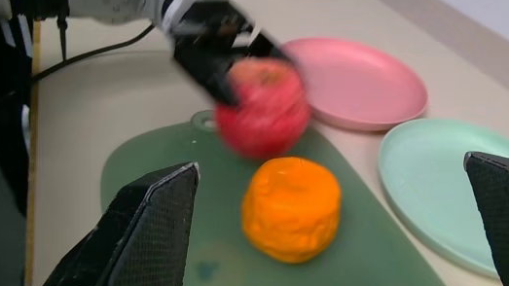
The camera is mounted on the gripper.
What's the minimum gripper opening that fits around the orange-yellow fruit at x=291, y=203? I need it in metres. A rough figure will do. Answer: It measures about 0.07 m.
